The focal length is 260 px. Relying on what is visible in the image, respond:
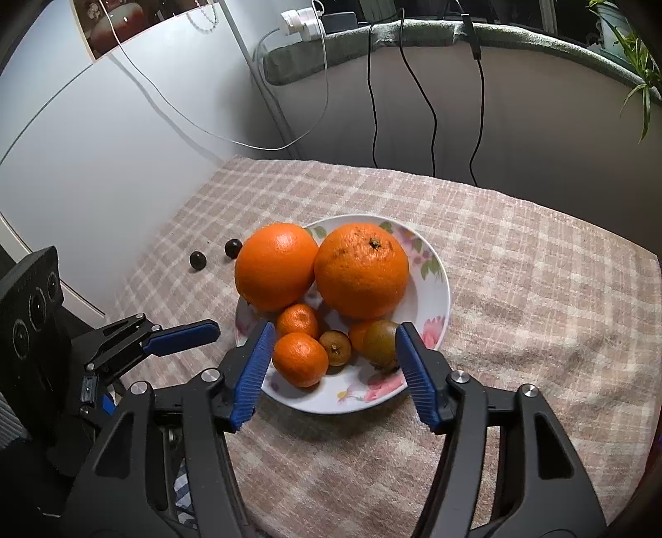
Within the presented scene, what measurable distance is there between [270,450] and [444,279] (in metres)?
0.188

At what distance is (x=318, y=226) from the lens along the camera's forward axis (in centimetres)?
25.0

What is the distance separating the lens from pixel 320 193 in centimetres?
33.5

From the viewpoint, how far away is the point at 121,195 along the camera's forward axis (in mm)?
348

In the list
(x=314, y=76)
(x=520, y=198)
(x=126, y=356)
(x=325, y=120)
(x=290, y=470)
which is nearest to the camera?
(x=126, y=356)

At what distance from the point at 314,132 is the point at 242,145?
17.3cm

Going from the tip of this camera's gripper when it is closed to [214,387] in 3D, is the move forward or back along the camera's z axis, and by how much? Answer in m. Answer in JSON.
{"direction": "back", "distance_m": 0.061}

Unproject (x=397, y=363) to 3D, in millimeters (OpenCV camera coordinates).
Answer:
(41, 65, 150)

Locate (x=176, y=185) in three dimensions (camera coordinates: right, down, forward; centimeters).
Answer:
(-32.4, -15.8, 43.9)

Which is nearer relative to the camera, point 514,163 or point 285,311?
point 285,311

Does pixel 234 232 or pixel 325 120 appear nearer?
pixel 234 232

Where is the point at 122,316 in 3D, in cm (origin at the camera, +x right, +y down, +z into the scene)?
(-35.0, 9.1, 30.9)

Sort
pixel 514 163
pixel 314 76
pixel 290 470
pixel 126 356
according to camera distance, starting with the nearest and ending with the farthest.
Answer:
pixel 126 356
pixel 290 470
pixel 514 163
pixel 314 76

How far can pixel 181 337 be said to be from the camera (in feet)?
0.489

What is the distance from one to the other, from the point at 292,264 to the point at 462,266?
0.149 metres

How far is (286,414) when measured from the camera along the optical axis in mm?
173

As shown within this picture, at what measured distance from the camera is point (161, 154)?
1.273 ft

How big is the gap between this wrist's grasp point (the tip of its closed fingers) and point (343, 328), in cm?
7.7

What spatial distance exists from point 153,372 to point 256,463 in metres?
0.175

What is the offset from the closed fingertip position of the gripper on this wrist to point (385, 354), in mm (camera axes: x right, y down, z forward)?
(31, 20, 17)

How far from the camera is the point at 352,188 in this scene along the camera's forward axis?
1.059ft

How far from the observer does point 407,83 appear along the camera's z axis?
318 millimetres

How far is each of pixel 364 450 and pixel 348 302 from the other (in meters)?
0.109

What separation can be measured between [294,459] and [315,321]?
0.113 metres

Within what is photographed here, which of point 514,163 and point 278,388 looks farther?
point 514,163

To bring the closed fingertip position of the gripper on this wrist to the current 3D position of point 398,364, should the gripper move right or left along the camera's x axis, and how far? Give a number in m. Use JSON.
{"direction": "right", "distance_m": 0.041}

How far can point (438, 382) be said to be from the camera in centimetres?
7.2
